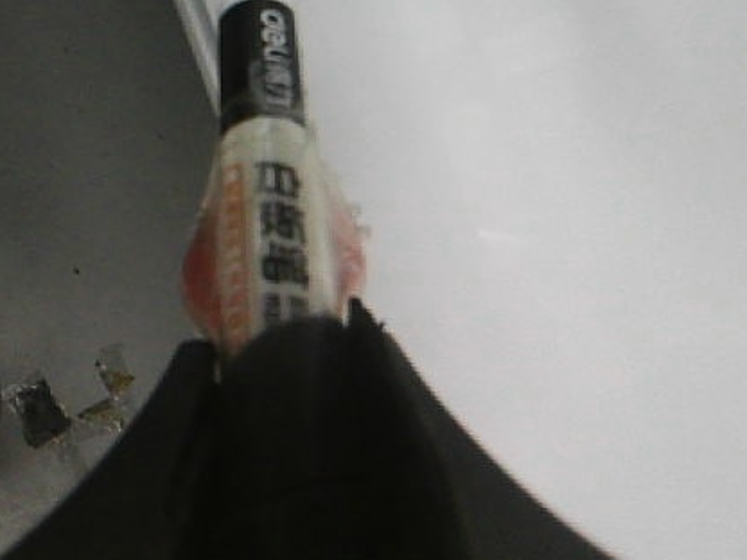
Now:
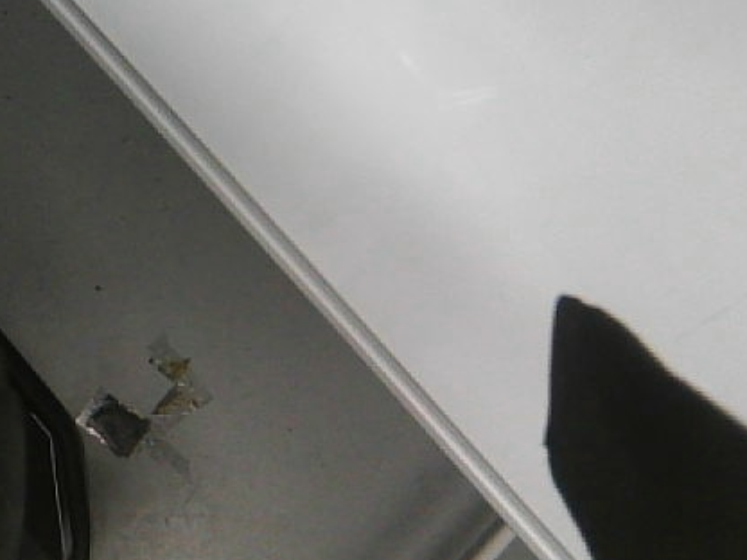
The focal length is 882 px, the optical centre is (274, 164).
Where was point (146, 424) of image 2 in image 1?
[67, 424]
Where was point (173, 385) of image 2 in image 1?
[108, 396]
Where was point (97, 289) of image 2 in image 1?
[74, 272]
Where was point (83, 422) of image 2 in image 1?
[7, 396]
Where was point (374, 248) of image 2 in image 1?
hidden
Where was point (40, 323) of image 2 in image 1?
[6, 282]
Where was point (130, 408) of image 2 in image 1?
[58, 401]
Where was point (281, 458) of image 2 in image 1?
hidden
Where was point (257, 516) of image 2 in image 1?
hidden
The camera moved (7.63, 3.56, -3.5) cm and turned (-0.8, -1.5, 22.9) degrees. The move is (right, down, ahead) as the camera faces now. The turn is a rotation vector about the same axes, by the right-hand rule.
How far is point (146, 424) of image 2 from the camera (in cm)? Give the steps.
Match in image 1: (67, 424)
Lens distortion: small
Corrected for the turn = (67, 424) rotated by (0.8, 1.5, -22.9) degrees = (205, 465)
Shift in x = 205 - 146 = 59 px
Pixels from centre = 205 - 274 = -69 px
Depth = (focal length · move right - pixels from centre · move ahead) / shift = (882 · 7.63 - (-69) · (-3.5)) / 59 = (6729.66 - 241.5) / 59 = 6488.16 / 59 = 110.0 cm
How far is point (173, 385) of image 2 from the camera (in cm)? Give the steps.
Match in image 1: (108, 396)
Lens distortion: small
Corrected for the turn = (108, 396) rotated by (0.8, 1.5, -22.9) degrees = (232, 424)
Shift in x = 232 - 173 = 59 px
Pixels from centre = 232 - 274 = -42 px
Depth = (focal length · move right - pixels from centre · move ahead) / shift = (882 · 7.63 - (-42) · (-3.5)) / 59 = (6729.66 - 147) / 59 = 6582.66 / 59 = 111.6 cm
